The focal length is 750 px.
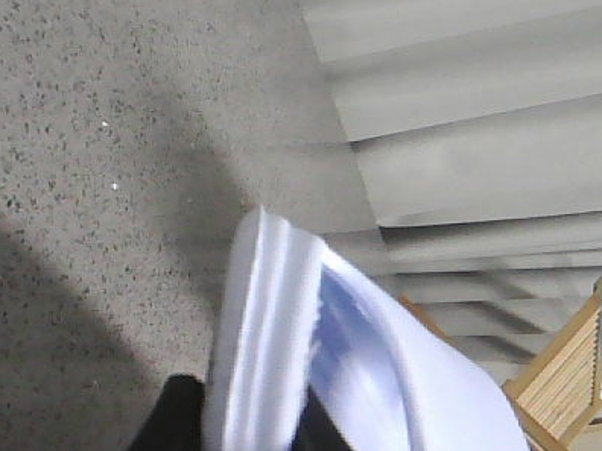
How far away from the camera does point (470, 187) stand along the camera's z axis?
0.909 m

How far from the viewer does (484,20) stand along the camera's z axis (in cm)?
68.4

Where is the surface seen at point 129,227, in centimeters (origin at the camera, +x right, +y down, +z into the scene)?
(-7.7, 0.1, 33.1)

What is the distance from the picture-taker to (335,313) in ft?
0.502

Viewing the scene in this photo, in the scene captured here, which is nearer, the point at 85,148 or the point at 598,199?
the point at 85,148

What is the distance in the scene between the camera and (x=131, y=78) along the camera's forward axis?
346 mm

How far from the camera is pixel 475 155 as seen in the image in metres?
0.855

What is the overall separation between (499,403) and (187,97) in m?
0.285

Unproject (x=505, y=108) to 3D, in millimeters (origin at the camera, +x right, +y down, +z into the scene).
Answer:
(207, -119, 784)

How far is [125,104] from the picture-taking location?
338 millimetres

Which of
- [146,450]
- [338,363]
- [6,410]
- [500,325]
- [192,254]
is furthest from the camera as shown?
[500,325]

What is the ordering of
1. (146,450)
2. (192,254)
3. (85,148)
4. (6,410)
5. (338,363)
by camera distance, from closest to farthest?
1. (146,450)
2. (338,363)
3. (6,410)
4. (85,148)
5. (192,254)

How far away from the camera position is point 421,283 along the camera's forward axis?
1.153 metres

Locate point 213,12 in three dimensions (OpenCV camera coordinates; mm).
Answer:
(-53, -130, 454)

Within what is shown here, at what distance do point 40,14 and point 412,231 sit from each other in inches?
31.66

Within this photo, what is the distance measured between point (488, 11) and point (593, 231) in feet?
1.410

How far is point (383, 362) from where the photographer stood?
6.14 inches

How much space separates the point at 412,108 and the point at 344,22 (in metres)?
0.140

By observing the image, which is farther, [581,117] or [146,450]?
[581,117]

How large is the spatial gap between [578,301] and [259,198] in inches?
31.61

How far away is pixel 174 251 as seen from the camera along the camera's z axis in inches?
14.56

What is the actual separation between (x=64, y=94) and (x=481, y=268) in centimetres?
89.4

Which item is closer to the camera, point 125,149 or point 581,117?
point 125,149
